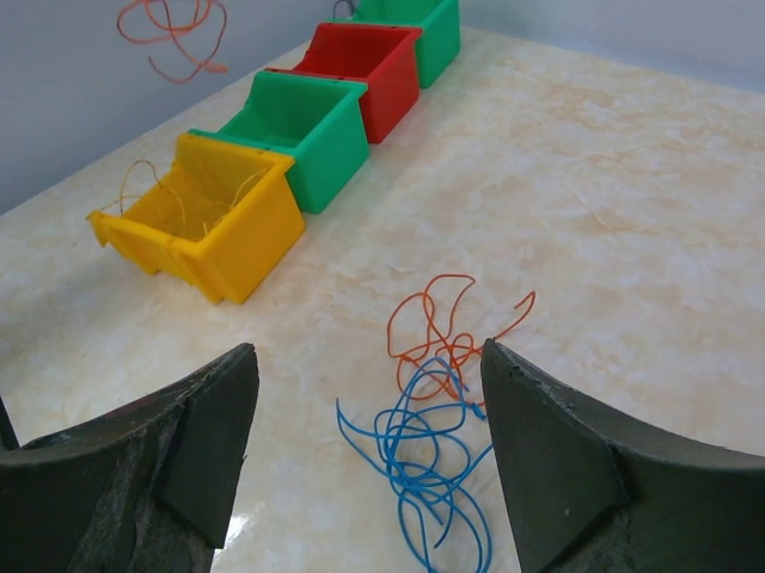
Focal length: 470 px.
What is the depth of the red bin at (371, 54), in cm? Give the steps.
Real size ≈ 15.6 cm
Edges: (317, 28), (417, 101)
Size in the image = √((417 - 317)² + (101 - 28)²) = 124 px
Depth = focal length × real size / size in the image = 470 × 15.6 / 124 = 59.1 cm
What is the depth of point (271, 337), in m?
0.380
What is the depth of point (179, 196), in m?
0.485
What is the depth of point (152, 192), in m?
0.461
